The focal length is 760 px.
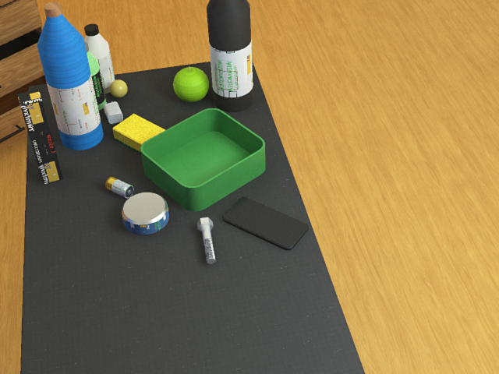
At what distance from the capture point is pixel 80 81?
1480 mm

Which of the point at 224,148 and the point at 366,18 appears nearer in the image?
the point at 224,148

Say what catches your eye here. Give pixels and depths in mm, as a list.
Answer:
- bolt (206, 230): 1373 mm
- box (40, 135): 1432 mm

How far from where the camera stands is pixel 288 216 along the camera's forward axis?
1.409m

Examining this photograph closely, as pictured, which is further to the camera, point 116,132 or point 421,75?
point 421,75

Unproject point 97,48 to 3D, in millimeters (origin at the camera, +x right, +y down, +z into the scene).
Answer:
(-329, -300, 1651)

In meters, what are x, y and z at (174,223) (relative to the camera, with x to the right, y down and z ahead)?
(-0.140, 0.067, 1.417)

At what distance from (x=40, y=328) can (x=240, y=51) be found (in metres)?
0.680

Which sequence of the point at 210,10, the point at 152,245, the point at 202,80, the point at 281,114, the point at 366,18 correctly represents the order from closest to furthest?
the point at 152,245
the point at 210,10
the point at 202,80
the point at 281,114
the point at 366,18

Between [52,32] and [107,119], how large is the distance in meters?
0.274

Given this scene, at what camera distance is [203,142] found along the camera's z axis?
5.196 feet

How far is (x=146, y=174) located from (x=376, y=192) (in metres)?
1.040

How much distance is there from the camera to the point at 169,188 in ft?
4.775

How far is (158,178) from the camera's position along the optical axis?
1.471m

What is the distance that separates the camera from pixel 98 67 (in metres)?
1.629

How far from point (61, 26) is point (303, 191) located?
113.6 centimetres

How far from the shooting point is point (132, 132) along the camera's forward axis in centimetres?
156.6

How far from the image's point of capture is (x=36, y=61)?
8.517 feet
